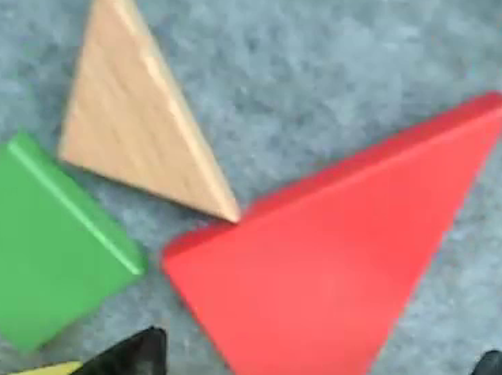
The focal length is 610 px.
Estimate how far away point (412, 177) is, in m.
0.11
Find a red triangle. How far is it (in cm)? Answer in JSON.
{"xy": [329, 246], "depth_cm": 11.5}
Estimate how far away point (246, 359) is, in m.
0.13
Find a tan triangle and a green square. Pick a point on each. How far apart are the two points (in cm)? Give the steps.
Tan triangle: pixel (131, 114), depth ~ 10.5 cm
Green square: pixel (22, 243), depth ~ 11.9 cm
Offset across the image ~ 3.2 cm
Depth offset = 11.9 - 10.5 = 1.4 cm
Straight-line distance = sqrt(offset across the image**2 + depth offset**2) = sqrt(3.2**2 + 1.4**2) = 3.5 cm
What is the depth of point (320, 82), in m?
0.11
